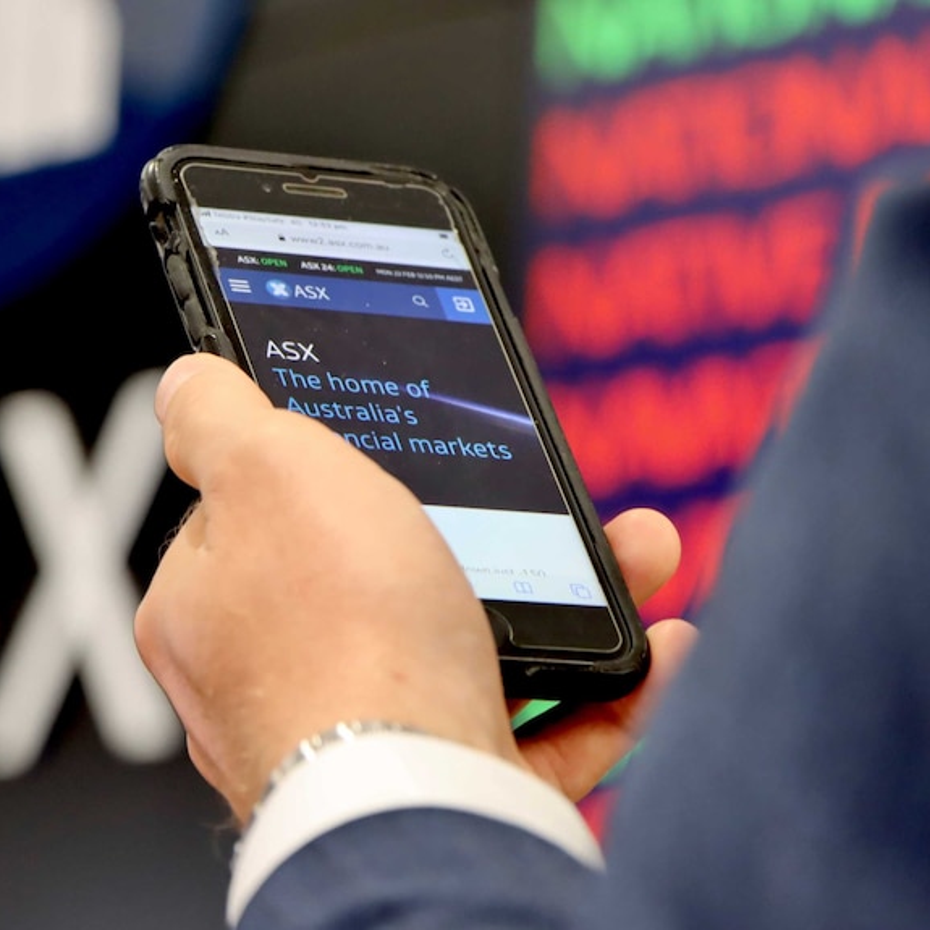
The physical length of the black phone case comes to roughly 146 millimeters.
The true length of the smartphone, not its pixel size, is 145 millimeters.
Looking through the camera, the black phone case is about 524 millimeters away.
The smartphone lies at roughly 540 millimeters from the camera.
